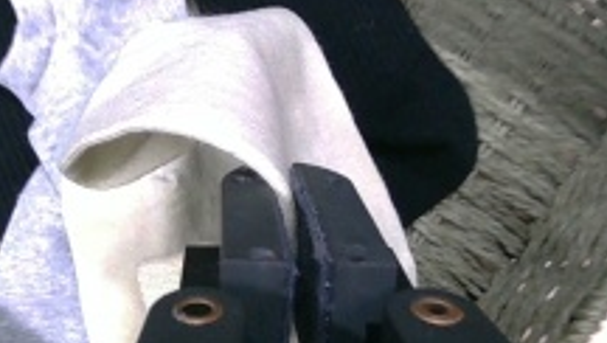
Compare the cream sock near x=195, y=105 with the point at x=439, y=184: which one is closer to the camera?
the cream sock near x=195, y=105

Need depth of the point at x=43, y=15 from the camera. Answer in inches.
8.3 inches

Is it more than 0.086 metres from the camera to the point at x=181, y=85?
yes

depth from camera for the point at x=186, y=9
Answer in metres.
0.234 metres

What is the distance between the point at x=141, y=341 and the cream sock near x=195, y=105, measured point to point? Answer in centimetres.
6.5 centimetres

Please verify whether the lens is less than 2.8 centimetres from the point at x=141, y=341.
no

